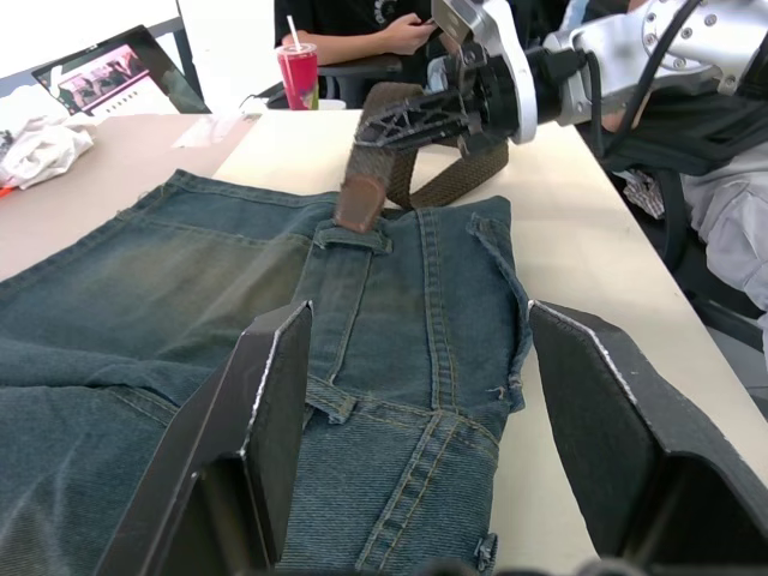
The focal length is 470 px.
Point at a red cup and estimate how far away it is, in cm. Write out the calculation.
Position in the image: (297, 75)
Opposite edges: (279, 63), (317, 63)
Size in pixels = 317 - 279 = 38 px
True size ≈ 8.1 cm
Depth = focal length * true size / size in pixels = 470 * 8.1 / 38 = 100.2 cm
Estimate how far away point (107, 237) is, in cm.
40.3
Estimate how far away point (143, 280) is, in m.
0.35
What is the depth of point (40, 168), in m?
0.50
